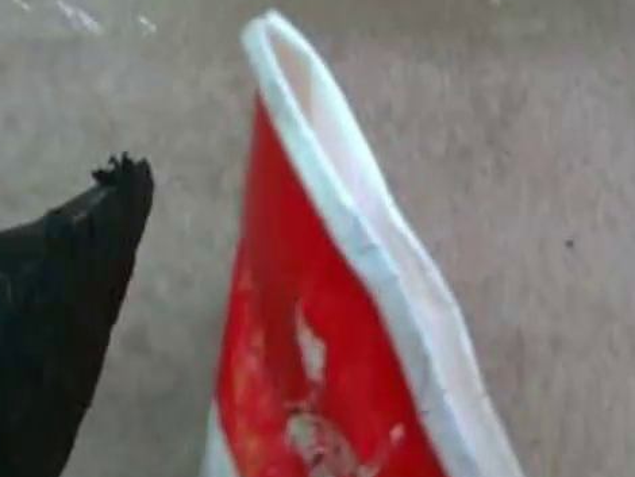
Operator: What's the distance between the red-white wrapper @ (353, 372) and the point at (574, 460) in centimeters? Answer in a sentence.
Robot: The direct distance between the red-white wrapper @ (353, 372) and the point at (574, 460) works out to 12.0 cm.
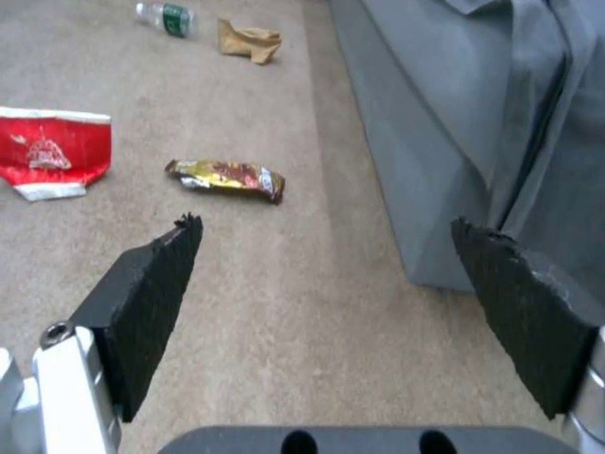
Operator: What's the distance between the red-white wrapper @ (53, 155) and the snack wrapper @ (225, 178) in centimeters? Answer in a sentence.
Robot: The direct distance between the red-white wrapper @ (53, 155) and the snack wrapper @ (225, 178) works out to 24.1 cm.
